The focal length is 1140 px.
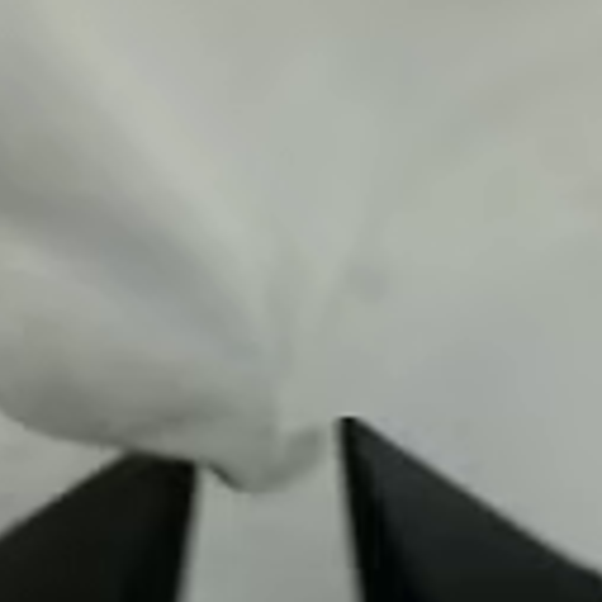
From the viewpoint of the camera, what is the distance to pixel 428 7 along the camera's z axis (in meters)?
0.224

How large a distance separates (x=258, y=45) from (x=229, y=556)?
0.122 m

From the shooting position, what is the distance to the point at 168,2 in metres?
0.192

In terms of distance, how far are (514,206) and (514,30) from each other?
0.142 feet

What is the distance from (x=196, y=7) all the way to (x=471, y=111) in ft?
0.240

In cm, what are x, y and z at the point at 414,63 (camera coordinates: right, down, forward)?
(2.3, -4.8, 22.9)

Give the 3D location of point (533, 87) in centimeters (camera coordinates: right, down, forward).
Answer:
(5.1, -4.7, 25.1)

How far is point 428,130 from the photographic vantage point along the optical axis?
0.239 meters

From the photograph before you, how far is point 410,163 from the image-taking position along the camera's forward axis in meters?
0.241

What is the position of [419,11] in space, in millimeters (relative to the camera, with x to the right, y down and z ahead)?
(23, -57, 223)

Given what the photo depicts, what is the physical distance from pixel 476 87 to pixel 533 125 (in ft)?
0.073

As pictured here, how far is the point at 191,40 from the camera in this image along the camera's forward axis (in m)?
0.198

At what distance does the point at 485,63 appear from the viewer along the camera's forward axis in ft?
0.785

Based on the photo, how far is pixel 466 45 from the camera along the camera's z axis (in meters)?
0.234

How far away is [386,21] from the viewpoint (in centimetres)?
22.0

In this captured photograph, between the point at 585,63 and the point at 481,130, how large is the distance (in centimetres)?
3.1

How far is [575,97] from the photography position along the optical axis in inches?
10.22

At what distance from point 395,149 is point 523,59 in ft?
0.118
